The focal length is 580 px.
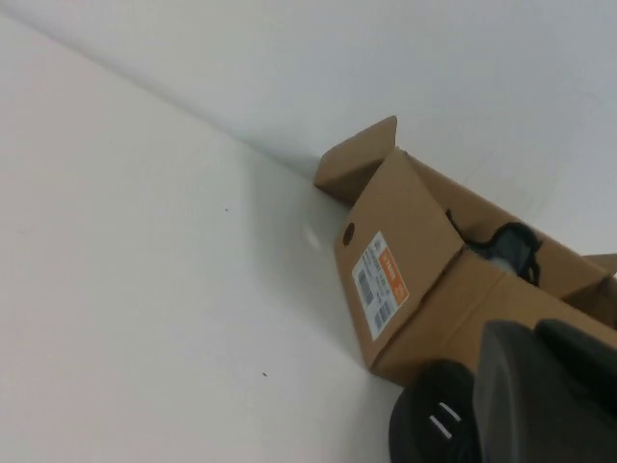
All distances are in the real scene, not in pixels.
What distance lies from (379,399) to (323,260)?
18.2 cm

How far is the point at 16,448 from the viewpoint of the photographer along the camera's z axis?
9.46 inches

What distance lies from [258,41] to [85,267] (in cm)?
44.5

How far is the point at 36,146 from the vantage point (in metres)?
0.457

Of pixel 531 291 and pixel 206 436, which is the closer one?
pixel 206 436

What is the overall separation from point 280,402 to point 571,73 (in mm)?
597

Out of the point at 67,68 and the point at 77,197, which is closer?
the point at 77,197

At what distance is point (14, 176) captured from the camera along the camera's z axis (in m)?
0.407

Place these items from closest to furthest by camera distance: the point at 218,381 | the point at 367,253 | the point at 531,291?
the point at 218,381 → the point at 531,291 → the point at 367,253

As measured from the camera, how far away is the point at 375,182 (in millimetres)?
585

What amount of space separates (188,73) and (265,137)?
0.410 ft

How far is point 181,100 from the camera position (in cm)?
74.1

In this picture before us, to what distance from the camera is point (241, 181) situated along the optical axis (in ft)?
2.061

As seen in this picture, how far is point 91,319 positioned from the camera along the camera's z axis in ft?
1.070

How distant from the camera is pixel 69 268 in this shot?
0.354m

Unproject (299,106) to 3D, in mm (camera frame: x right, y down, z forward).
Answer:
(-7, -172, 756)

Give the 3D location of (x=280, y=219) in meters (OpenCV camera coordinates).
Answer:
(-0.025, -0.020, 0.594)

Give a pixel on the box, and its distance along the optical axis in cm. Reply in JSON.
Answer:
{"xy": [434, 290], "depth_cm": 40.7}
